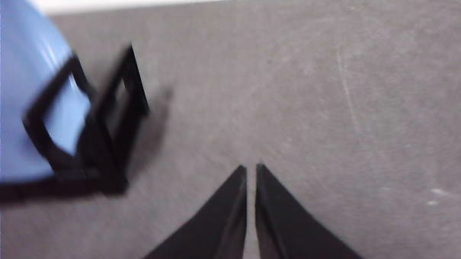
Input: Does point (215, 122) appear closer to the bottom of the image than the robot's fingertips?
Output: No.
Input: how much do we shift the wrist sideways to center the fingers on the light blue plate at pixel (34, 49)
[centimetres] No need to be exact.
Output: My estimate is 21 centimetres to the left.
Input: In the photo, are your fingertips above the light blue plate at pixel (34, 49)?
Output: No.
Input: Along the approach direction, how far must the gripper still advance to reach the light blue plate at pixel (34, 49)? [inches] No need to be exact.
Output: Looks like 9 inches.
